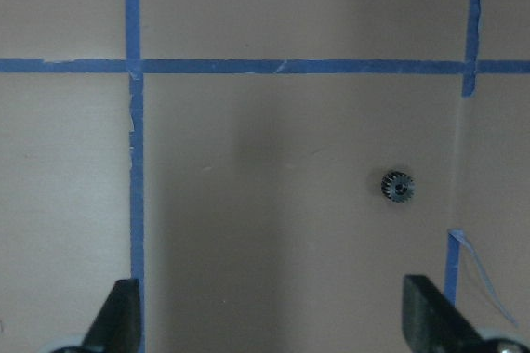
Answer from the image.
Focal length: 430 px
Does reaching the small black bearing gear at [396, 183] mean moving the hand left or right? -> right
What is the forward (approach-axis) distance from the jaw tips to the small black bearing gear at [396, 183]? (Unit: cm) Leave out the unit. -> 16.0
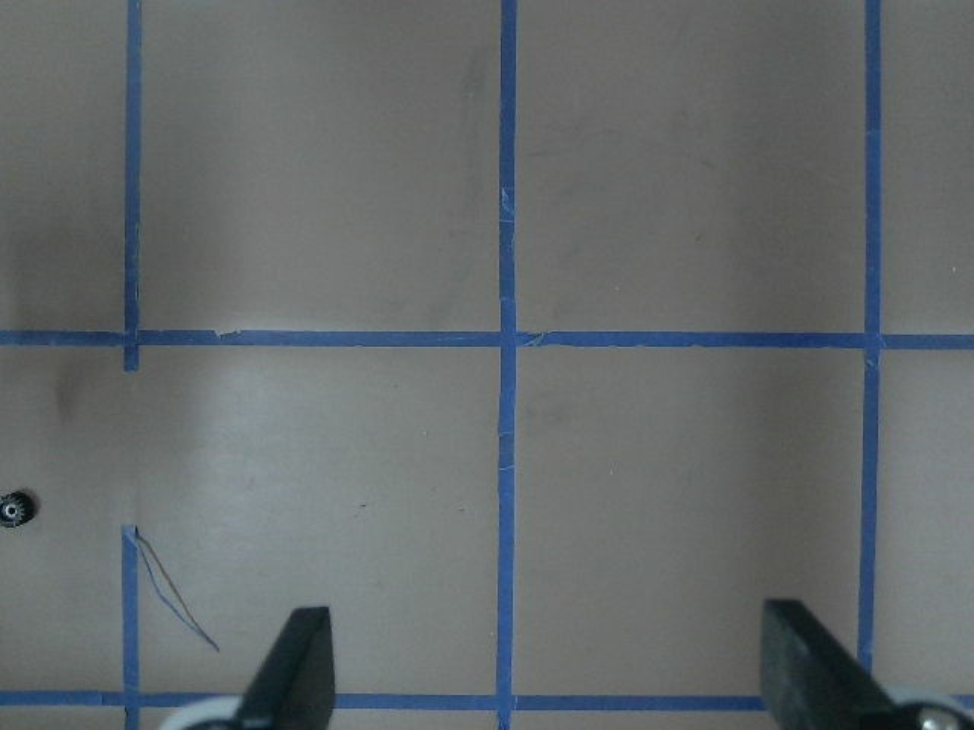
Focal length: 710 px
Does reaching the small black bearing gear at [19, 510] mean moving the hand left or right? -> left
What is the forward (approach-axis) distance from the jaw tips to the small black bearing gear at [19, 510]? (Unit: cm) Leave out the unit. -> 29.0
